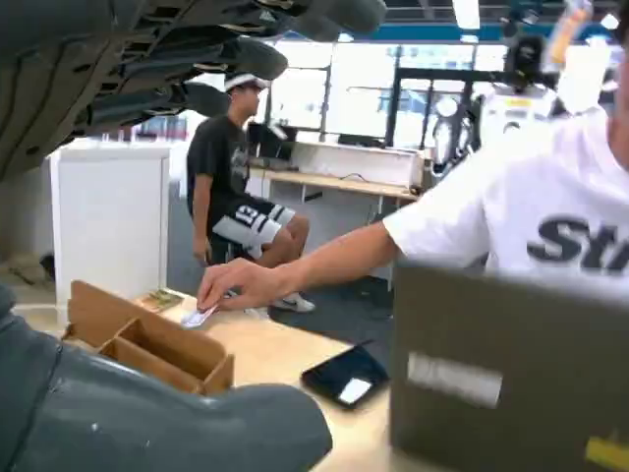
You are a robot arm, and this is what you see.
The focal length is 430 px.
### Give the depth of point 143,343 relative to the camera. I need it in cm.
32.3 centimetres

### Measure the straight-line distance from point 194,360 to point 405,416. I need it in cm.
18.6 centimetres

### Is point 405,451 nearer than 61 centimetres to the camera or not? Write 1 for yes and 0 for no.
1

